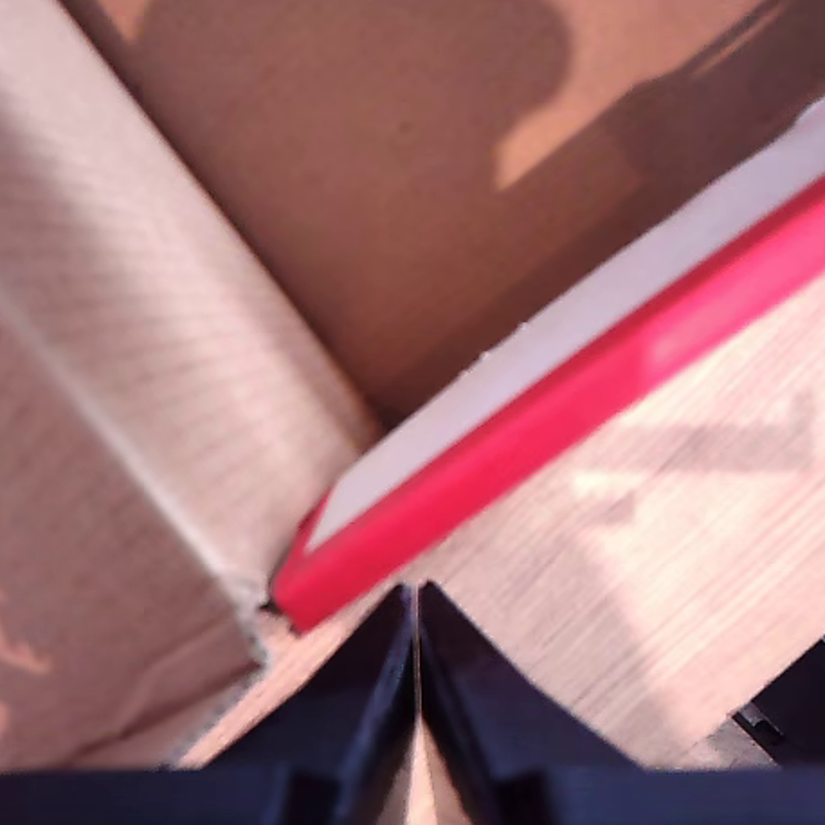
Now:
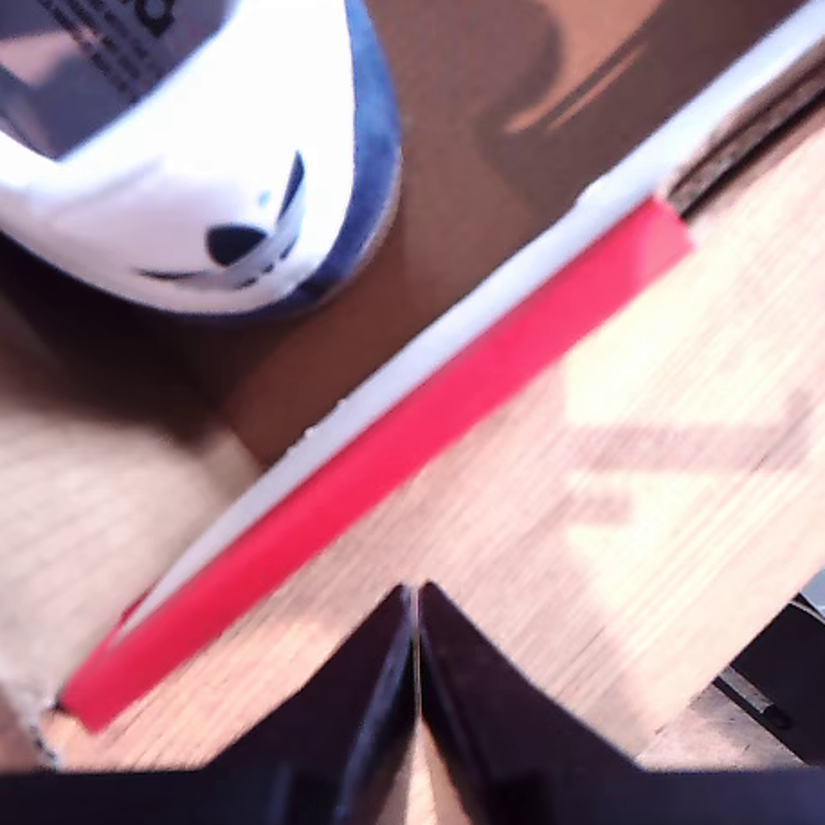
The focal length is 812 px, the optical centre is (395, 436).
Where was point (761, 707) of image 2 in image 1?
[753, 720]
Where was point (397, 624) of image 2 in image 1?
on the gripper
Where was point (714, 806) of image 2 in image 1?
on the gripper
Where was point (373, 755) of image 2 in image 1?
on the gripper
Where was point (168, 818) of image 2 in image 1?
on the gripper
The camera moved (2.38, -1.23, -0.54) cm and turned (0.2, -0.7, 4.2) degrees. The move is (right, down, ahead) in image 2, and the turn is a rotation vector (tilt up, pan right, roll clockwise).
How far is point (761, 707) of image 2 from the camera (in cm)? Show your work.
In image 1: (753, 720)
Lens distortion: small
With the camera's turn undone = (753, 720) rotated by (-0.2, 0.7, -4.2) degrees = (785, 697)
Disparity in x = 785 - 761 = 24 px
Pixels from centre = 785 - 395 = 390 px
Depth = (focal length * move right - pixels from centre * move ahead) / disparity = (812 * 2.38 - 390 * (-0.54)) / 24 = (1932.56 - (-210.6)) / 24 = 2143.16 / 24 = 89.3 cm
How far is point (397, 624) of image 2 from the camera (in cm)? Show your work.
In image 1: it moves with the camera, so can't triangulate
Depth ≈ 11.5 cm
